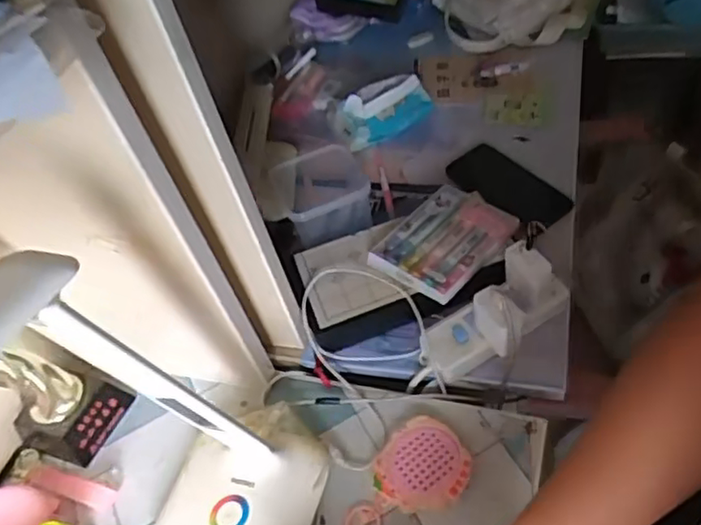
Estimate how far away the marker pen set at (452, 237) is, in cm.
71.0
